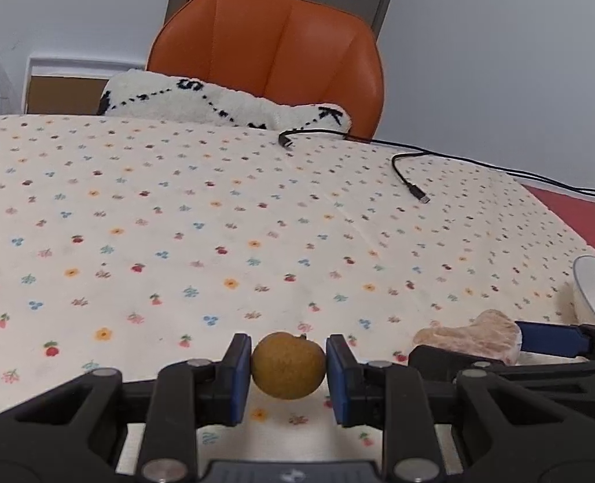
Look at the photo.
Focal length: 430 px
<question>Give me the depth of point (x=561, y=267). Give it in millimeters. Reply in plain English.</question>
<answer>Point (x=561, y=267) is at a depth of 401 millimeters.</answer>
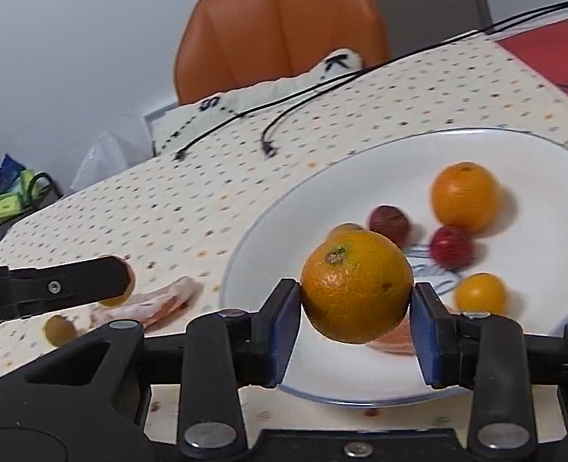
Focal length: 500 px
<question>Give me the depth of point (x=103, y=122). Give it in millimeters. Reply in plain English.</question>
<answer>Point (x=103, y=122) is at a depth of 1849 millimeters.</answer>
